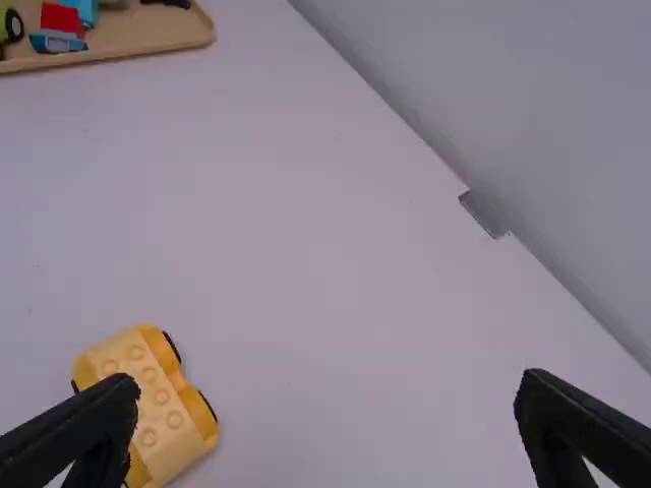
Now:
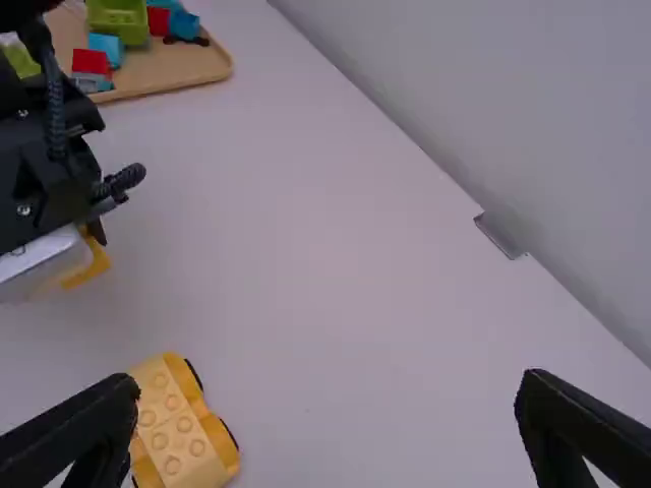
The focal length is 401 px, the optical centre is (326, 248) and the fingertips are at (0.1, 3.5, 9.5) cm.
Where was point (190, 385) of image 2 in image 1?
[168, 358]
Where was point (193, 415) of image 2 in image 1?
[171, 387]
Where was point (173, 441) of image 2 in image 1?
[150, 413]
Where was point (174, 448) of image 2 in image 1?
[151, 420]
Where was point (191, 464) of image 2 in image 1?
[169, 435]
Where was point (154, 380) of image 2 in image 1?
[130, 352]
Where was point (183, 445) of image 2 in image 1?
[160, 417]
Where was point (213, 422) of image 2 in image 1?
[191, 394]
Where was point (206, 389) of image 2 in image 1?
[186, 364]
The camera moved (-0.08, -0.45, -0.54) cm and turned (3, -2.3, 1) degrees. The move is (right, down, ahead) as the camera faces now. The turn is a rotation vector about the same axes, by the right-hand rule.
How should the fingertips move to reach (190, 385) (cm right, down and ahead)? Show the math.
Match in image 1: (168, 358)
Lens distortion: small
Without the rotation = (168, 358) rotated by (-3, 2.3, -1) degrees = (186, 382)
Parallax in x = 186 - 190 = -4 px, too small to triangulate
Depth by eye ~ 26.1 cm
Right of the camera = (x - centre x) * depth / focal length = (190 - 326) * 26.1 / 401 = -8.9 cm
Down from the camera = (y - centre y) * depth / focal length = (385 - 248) * 26.1 / 401 = 8.9 cm
Offset = (right, down, depth) - fingertips = (-8.9, 8.9, 26.1) - (0.1, 3.5, 9.5) = (-9.0, 5.4, 16.6) cm
Between the fingers? no
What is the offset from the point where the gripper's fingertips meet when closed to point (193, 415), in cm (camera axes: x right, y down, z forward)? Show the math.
Match in image 1: (171, 387)
Lens distortion: small
Without the rotation = (171, 387) rotated by (-3, 2.3, -1) degrees = (189, 411)
Parallax in x = 189 - 193 = -4 px, too small to triangulate
Depth by eye ~ 24.7 cm
Right of the camera ~ -8.3 cm
Down from the camera ~ 10.4 cm
Offset = (right, down, depth) - fingertips = (-8.3, 10.4, 24.7) - (0.1, 3.5, 9.5) = (-8.4, 6.9, 15.2) cm
Between the fingers? no
